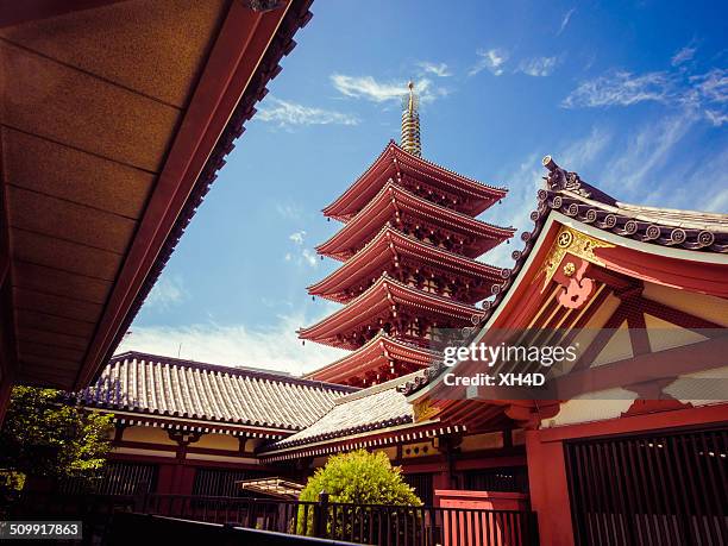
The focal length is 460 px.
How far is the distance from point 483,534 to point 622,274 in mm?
3225

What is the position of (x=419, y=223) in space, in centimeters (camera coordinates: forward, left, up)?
(2042, -245, 221)

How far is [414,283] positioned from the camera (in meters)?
19.8

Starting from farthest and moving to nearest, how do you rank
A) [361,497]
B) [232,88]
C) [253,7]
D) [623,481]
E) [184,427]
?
1. [184,427]
2. [361,497]
3. [623,481]
4. [232,88]
5. [253,7]

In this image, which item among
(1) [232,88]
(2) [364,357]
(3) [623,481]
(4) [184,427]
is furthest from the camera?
(2) [364,357]

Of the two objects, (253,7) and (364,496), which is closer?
(253,7)

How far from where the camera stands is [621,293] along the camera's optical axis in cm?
498

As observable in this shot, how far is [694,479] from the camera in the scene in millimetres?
4242

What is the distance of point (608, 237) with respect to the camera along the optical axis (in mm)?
4383

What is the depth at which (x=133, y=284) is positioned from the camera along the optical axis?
4918 mm

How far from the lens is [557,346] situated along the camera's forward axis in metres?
5.47

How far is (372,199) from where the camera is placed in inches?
838

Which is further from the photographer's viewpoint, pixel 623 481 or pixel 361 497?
pixel 361 497

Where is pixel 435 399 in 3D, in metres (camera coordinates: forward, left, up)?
(5.92, -0.92, -1.62)

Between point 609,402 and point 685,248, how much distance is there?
1916 millimetres

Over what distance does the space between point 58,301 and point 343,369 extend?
1453 centimetres

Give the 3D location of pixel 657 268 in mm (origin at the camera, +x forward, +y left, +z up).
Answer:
(4105, -2609, 42)

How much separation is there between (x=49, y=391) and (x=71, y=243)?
26.9 feet

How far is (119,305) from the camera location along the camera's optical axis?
5363 mm

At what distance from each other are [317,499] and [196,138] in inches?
243

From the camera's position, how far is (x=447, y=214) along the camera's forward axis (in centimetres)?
2017

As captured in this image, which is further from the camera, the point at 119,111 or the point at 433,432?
the point at 433,432

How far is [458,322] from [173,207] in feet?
56.5
